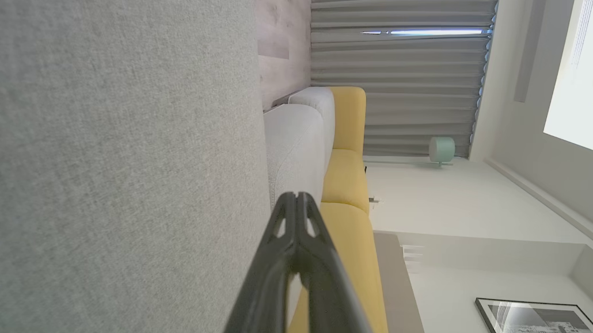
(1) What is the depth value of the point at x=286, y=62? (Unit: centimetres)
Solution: 214 cm
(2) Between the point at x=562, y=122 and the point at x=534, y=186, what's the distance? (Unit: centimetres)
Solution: 62 cm
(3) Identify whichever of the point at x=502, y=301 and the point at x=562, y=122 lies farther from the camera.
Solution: the point at x=562, y=122
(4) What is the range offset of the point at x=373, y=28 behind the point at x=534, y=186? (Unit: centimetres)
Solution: 71 cm
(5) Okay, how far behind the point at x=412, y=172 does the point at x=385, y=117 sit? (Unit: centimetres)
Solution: 47 cm
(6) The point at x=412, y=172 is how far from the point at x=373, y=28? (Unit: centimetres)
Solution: 172 cm
